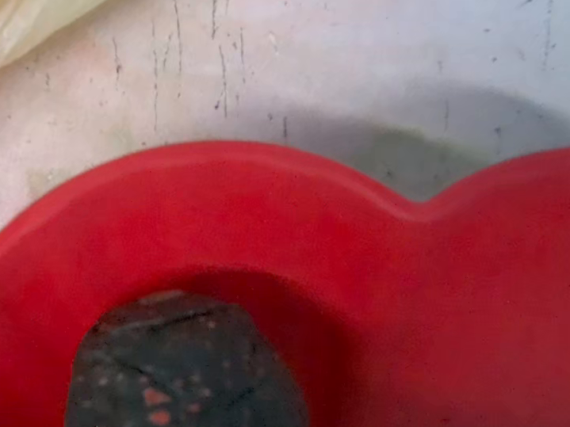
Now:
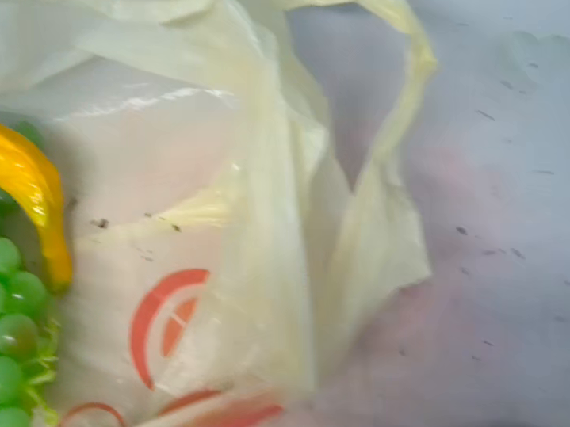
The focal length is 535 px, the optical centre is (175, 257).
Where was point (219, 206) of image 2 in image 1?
out of view
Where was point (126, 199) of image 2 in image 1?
out of view
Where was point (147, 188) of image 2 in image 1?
out of view
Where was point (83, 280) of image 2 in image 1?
out of view
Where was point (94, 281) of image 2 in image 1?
out of view
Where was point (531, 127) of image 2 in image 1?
out of view
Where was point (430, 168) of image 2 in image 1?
out of view
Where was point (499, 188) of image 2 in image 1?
out of view
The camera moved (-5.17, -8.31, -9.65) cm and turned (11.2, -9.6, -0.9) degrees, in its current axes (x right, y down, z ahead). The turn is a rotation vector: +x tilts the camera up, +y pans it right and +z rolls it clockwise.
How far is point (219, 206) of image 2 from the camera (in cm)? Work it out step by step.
Same point in image 1: out of view, so can't triangulate
Depth by eye ≈ 28.9 cm
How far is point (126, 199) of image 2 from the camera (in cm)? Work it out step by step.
Same point in image 1: out of view, so can't triangulate
Depth by eye ≈ 30.0 cm
